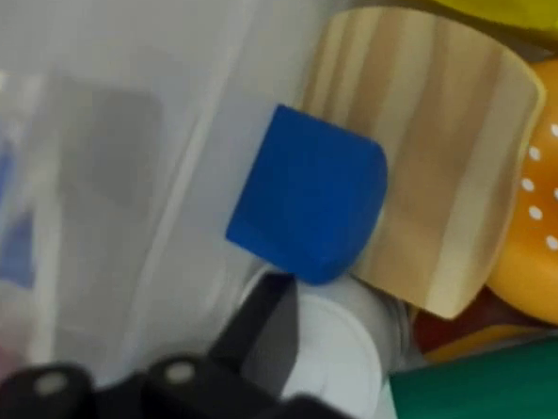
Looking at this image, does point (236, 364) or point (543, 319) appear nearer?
point (236, 364)

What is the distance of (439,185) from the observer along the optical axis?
0.162 m

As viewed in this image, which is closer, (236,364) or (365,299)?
(236,364)

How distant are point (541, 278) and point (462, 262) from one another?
2.1 cm

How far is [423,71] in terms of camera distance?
0.161m

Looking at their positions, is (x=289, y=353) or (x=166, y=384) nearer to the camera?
(x=166, y=384)

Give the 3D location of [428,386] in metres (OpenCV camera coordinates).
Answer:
(0.037, 0.044, 0.167)

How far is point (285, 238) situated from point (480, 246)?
4.6 centimetres

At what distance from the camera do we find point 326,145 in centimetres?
15.9

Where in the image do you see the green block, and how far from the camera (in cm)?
[526, 388], 16.2 cm

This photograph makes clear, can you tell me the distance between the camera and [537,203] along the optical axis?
161 millimetres

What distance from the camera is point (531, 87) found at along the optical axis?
154 millimetres

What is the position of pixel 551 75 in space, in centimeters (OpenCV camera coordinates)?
(6.6, -3.2, 16.2)

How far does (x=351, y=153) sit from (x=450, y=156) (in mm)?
24

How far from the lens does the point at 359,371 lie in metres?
0.161

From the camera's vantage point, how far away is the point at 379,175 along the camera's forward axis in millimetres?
159

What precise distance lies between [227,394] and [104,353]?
0.086 m

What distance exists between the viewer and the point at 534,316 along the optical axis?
0.568 feet
